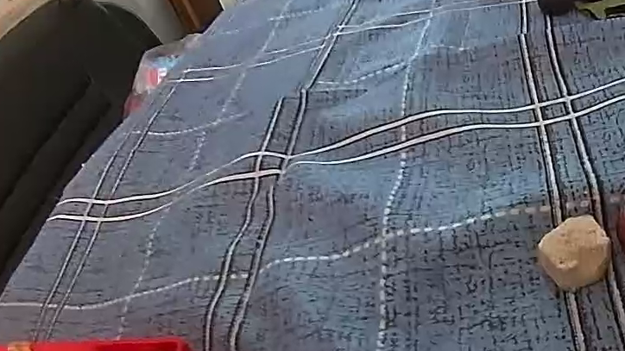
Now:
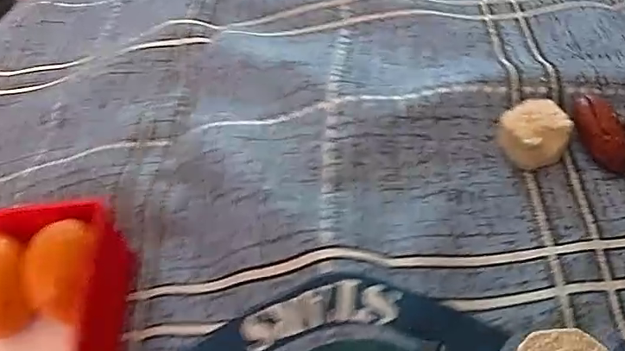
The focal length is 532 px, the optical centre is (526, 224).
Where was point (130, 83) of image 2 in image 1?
[215, 216]
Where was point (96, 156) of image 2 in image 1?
[187, 287]
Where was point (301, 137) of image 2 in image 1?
[360, 273]
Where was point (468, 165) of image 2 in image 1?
[513, 289]
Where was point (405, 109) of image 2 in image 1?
[450, 241]
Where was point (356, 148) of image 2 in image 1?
[407, 284]
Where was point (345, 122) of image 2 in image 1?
[397, 258]
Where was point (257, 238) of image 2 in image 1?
out of view
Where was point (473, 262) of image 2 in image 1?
out of view
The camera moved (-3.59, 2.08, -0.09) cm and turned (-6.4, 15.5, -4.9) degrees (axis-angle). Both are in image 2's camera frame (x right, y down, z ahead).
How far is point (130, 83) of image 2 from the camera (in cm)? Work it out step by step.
In image 1: (215, 216)
Lens distortion: too large to triangulate
Estimated depth ~ 19.1 cm
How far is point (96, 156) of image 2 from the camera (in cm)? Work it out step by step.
In image 1: (187, 287)
Lens distortion: too large to triangulate
Estimated depth ~ 16.5 cm
